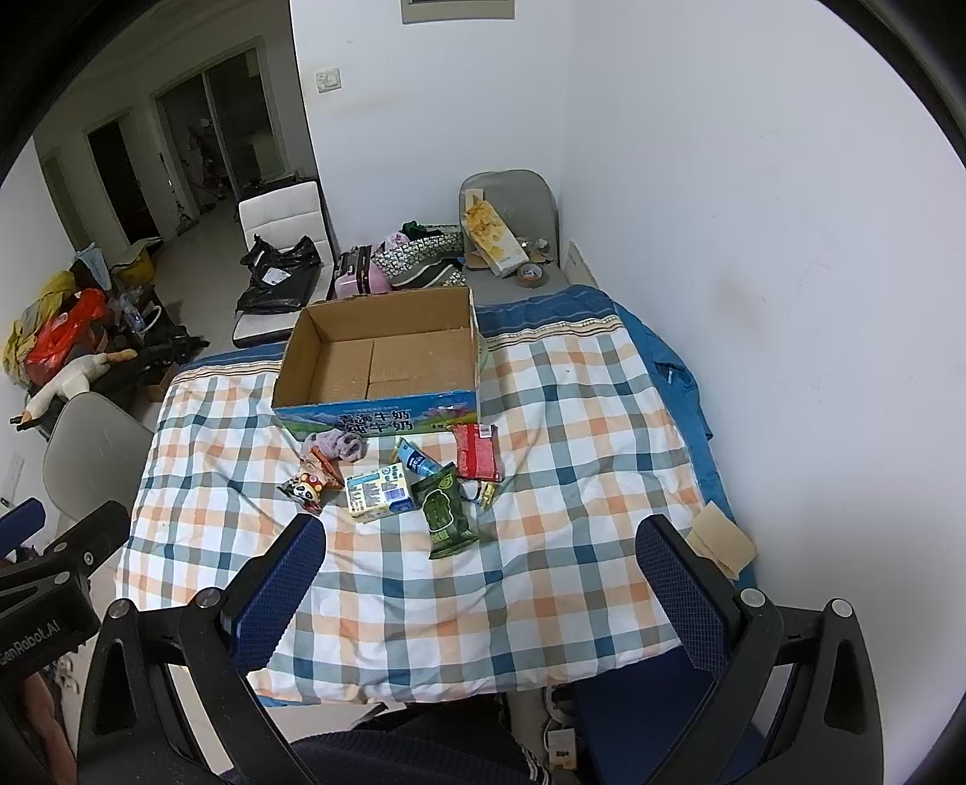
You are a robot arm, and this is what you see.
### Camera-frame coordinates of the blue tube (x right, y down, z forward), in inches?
(-3.7, 3.2, 21.9)

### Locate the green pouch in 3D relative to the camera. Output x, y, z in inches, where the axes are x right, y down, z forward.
(-1.7, 5.4, 19.1)

